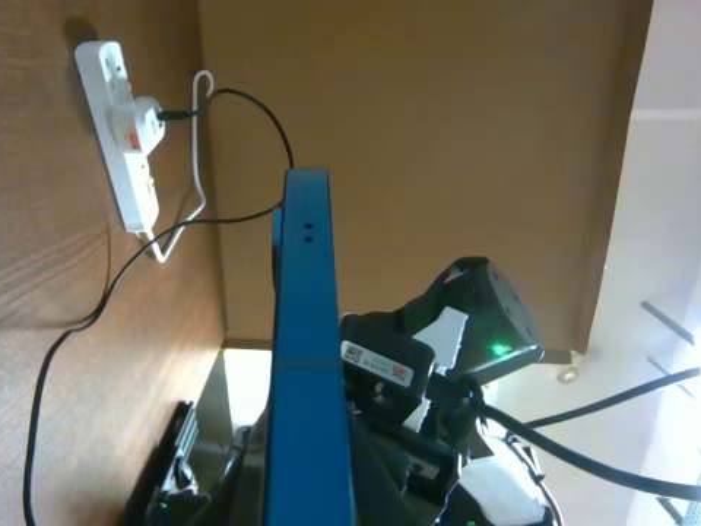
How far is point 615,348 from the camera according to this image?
2703 millimetres

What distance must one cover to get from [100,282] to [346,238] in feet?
1.824

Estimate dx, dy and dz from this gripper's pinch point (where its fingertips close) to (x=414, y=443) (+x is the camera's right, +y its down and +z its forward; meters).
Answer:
(0.040, 0.056, 0.144)

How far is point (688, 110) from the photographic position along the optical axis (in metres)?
2.041

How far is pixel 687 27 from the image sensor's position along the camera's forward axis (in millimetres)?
1929

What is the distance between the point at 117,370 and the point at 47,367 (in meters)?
0.134

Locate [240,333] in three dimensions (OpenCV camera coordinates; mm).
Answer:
(-249, 159, 1049)

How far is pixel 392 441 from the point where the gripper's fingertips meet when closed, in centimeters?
16.1

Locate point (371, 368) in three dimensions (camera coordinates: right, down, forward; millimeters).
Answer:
(8, 43, 194)

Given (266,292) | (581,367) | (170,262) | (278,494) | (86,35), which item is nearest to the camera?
(278,494)

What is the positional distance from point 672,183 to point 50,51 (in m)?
2.561

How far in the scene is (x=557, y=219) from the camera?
3.131ft

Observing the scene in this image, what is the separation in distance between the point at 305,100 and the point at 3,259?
2.126ft

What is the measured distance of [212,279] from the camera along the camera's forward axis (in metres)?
0.920

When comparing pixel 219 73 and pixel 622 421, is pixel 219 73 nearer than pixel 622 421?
Yes

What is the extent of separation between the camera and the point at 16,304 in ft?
1.130

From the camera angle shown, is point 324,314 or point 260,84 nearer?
point 324,314

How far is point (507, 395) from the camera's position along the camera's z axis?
9.245ft

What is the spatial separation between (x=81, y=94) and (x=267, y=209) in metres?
0.517

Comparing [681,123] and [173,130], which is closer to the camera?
[173,130]

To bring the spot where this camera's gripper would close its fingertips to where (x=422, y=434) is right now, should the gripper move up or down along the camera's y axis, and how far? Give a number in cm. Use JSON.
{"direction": "down", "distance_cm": 5.5}

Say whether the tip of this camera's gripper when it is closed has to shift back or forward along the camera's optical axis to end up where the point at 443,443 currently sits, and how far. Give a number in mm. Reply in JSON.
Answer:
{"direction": "forward", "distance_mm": 153}

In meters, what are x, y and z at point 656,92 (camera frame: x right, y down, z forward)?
(1.237, -0.691, 2.016)

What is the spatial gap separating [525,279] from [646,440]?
8.588ft

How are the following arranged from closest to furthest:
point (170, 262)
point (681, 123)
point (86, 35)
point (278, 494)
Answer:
point (278, 494) → point (86, 35) → point (170, 262) → point (681, 123)

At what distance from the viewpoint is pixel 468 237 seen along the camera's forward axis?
3.167 feet

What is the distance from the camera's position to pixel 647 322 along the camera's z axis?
261.5 centimetres
